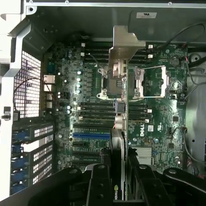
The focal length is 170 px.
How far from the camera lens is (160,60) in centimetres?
36.3

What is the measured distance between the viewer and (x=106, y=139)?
0.369 metres

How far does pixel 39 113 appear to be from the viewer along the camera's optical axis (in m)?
0.345

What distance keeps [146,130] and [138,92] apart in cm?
8.5

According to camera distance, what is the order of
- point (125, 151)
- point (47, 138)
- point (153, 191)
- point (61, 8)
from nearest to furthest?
point (153, 191) → point (125, 151) → point (61, 8) → point (47, 138)

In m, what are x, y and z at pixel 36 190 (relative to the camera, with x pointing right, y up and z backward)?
(-0.032, -0.043, -0.082)

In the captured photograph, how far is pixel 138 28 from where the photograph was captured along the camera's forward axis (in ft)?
1.006

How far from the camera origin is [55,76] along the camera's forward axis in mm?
358

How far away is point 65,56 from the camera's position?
0.382 metres

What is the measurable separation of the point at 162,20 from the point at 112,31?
9.6 centimetres

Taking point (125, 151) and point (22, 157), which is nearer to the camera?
point (125, 151)

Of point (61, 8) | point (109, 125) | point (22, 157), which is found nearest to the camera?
point (61, 8)

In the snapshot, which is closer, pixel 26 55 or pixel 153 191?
pixel 153 191

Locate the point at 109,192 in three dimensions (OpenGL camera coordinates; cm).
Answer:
(0.3, -4.2, -7.7)

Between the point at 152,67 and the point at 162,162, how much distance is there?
20.1 centimetres

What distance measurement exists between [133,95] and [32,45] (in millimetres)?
214

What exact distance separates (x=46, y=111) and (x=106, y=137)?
0.458 ft

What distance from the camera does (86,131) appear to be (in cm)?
37.2

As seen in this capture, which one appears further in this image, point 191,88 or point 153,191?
point 191,88

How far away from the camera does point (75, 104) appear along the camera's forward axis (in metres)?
0.377

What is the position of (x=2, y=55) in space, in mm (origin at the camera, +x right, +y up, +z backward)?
(-241, 115, -415)

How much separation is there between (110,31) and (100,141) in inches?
8.94

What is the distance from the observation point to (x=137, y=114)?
0.361 m
